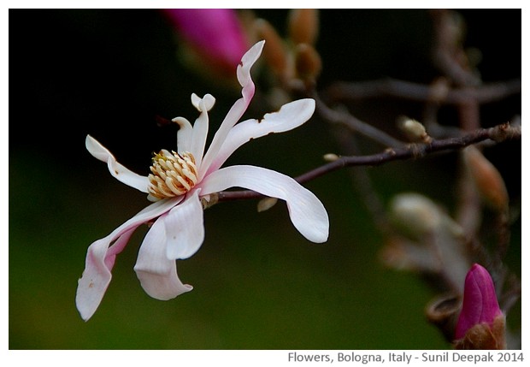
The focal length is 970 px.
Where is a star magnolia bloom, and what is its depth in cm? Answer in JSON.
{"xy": [191, 187], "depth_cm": 31.4}
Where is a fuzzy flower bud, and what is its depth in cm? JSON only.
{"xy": [479, 314], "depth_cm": 30.9}
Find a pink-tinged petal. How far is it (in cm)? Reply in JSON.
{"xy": [235, 108], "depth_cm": 30.5}
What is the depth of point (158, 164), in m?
0.322
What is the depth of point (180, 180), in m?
0.312
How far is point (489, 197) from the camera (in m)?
0.357
